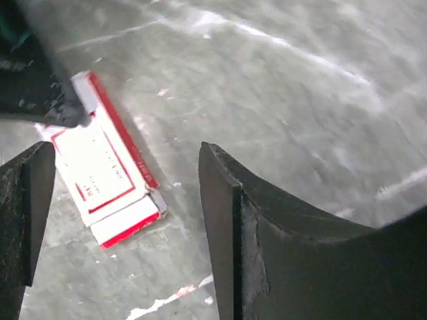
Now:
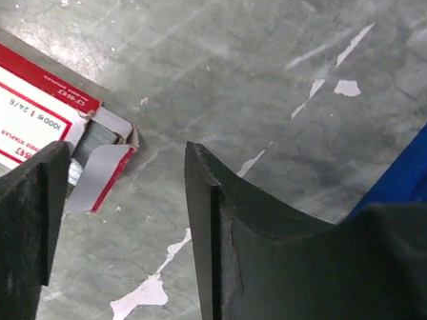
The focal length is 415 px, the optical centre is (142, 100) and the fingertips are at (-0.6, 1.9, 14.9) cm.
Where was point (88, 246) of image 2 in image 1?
[72, 274]
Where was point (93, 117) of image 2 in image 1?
[151, 192]
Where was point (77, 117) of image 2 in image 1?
[142, 186]
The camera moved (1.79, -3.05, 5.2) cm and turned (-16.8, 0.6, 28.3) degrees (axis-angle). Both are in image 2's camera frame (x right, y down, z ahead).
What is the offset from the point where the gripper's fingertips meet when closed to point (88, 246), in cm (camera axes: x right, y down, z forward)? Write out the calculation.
Match in image 1: (72, 274)
Lens distortion: small
Without the rotation = (72, 274) rotated by (16.8, -0.6, -28.3) degrees = (129, 160)
Shift in y = 160 - 246 = -86 px
Pixels from centre = 160 - 100 = 60 px
Depth = (focal length * move down - pixels from centre * move ahead) / shift = (415 * (-3.05) - 60 * 5.2) / (-86) = (-1265.75 - 312) / (-86) = -1577.75 / (-86) = 18.3 cm
Right of the camera = (x - centre x) * depth / focal length = (88 - 142) * 18.3 / 415 = -2.4 cm
Down from the camera = (y - centre y) * depth / focal length = (246 - 100) * 18.3 / 415 = 6.4 cm
From the fingertips = (right, down, depth) - fingertips = (-2.4, 6.4, 18.3) - (-0.6, 1.9, 14.9) = (-1.8, 4.5, 3.4) cm
Between the fingers? no
